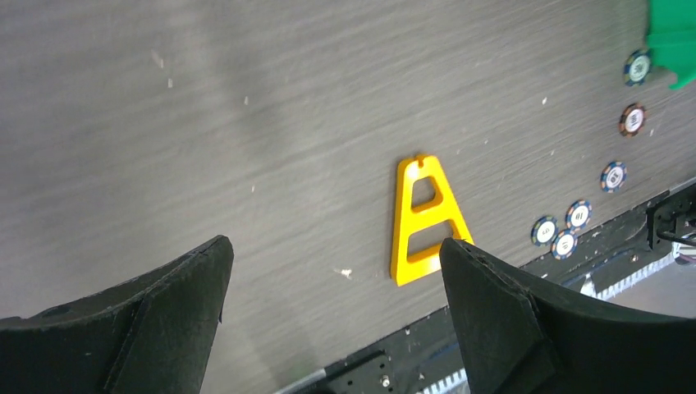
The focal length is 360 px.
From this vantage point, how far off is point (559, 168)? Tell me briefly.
Point (559, 168) appears at a camera distance of 41.2 cm.
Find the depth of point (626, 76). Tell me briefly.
Judging by eye, point (626, 76) is 40.2 cm from the camera.
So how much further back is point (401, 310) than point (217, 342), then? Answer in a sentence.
The distance from the camera to point (401, 310) exceeds that to point (217, 342) by 6.0 cm.
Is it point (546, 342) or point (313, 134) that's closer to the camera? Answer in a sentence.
Of point (546, 342) and point (313, 134), the one in front from the camera's view is point (546, 342).
